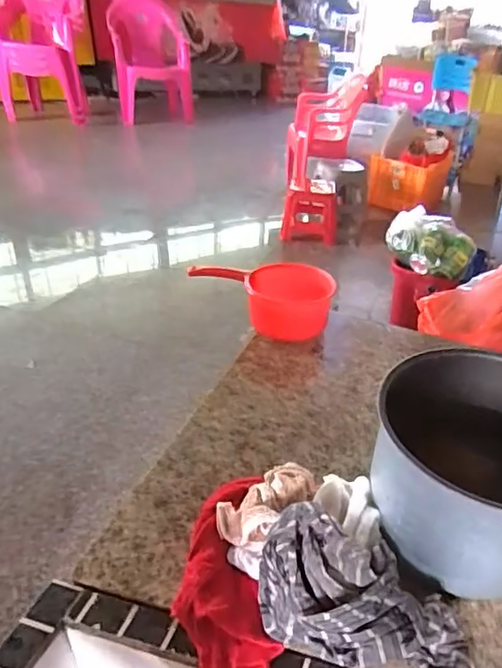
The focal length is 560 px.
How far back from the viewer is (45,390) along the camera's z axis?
2.046m

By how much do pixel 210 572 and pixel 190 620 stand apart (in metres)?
0.042

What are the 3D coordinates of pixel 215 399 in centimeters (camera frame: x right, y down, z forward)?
(-4.2, 9.2, 76.0)

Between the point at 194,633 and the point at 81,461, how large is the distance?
1324 mm

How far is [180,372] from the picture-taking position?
2165 millimetres

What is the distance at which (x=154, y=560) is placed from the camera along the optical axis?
21.48 inches

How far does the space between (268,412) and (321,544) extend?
27.2cm

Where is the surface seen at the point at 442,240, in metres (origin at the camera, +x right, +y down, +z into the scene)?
(0.505, -0.239, 1.424)

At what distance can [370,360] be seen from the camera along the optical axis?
88.5 cm

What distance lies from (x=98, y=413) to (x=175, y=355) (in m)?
0.455

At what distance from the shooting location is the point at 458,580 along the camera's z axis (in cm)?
46.5

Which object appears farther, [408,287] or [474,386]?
[408,287]

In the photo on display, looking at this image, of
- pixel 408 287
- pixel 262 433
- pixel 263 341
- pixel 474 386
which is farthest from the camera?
pixel 408 287

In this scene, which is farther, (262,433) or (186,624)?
(262,433)

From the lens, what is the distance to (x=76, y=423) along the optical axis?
73.16 inches

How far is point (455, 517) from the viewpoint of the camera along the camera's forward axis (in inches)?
17.04

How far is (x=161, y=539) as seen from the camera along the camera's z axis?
1.858 ft

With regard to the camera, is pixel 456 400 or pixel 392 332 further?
pixel 392 332

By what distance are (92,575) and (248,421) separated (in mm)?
269

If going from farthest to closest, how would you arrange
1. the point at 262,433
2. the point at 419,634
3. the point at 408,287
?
the point at 408,287 → the point at 262,433 → the point at 419,634

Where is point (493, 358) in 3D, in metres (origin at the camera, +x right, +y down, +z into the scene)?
(0.268, 0.028, 0.581)

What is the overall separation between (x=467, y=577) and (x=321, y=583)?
133 mm

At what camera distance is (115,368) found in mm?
2177
